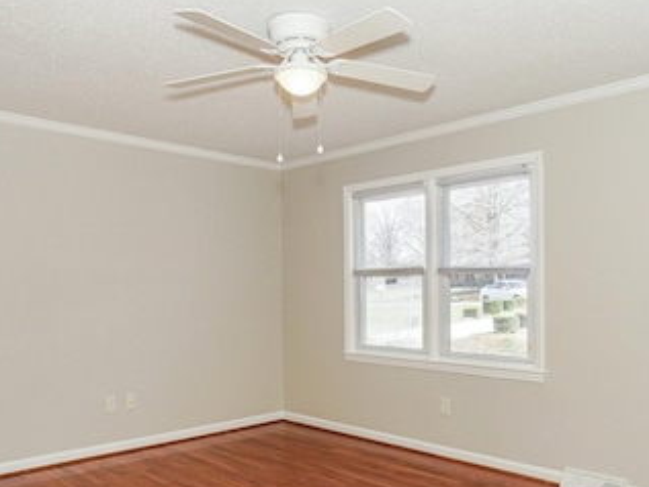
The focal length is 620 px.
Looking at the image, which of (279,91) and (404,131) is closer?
(279,91)

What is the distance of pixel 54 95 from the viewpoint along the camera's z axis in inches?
157

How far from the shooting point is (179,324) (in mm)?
5178

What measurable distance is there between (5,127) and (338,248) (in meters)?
2.58

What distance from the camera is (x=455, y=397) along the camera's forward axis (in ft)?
14.3

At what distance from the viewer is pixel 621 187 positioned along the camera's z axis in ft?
11.6

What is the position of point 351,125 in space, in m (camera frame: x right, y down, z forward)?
(0.21, -0.83, 4.58)

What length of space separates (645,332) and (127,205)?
3.80 m

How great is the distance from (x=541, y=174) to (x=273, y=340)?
296 centimetres

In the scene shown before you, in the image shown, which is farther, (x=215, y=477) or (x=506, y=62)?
(x=215, y=477)

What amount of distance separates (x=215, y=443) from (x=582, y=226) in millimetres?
3299

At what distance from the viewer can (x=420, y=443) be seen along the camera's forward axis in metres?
4.54

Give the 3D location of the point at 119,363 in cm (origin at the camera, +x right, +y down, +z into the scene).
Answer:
(-156, 94, 481)

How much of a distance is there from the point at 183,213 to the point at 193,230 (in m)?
0.16

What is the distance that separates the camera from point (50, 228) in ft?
15.0

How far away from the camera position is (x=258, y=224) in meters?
5.77

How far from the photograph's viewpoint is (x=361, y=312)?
5.28m

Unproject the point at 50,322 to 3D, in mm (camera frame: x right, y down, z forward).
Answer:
(-1935, 580, 4515)

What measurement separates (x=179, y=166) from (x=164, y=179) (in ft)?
0.56

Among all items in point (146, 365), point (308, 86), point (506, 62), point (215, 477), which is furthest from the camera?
point (146, 365)

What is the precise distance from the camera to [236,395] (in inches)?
215

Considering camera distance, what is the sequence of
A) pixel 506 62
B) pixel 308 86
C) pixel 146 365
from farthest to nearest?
pixel 146 365
pixel 506 62
pixel 308 86

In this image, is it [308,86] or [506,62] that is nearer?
[308,86]
